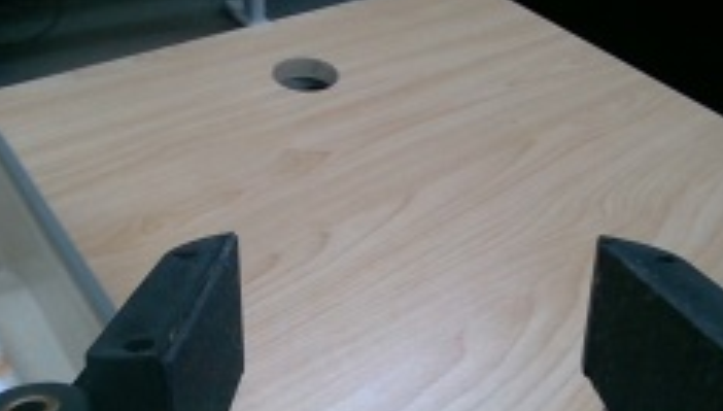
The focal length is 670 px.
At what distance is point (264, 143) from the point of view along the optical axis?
0.440 metres

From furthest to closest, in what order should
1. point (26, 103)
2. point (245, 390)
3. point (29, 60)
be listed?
point (29, 60), point (26, 103), point (245, 390)

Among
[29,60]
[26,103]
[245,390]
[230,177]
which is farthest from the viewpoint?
[29,60]

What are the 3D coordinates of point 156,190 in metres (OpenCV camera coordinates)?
(-0.121, -0.009, 0.395)

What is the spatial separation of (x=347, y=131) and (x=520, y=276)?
6.27 inches

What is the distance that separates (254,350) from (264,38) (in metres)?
0.307

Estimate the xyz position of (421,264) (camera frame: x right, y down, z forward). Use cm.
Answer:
(3.3, 3.3, 37.1)

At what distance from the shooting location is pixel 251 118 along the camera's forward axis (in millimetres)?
459

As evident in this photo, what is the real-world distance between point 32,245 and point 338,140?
22.1 centimetres

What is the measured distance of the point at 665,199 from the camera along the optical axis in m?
0.438

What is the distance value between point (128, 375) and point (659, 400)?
0.064 metres

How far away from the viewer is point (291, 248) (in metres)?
0.369

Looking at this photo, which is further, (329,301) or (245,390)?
(329,301)

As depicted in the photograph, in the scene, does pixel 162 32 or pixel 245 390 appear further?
pixel 162 32

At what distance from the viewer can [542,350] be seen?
333mm

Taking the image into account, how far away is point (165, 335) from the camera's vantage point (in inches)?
2.84

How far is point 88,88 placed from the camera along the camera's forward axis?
0.468 m

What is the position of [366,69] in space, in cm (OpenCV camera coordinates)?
(0.4, -10.4, 52.3)

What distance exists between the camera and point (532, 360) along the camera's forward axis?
0.328 metres

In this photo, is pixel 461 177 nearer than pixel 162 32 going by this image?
Yes

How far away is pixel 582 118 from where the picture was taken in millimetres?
503

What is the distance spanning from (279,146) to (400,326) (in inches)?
6.33

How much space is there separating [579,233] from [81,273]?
0.288m
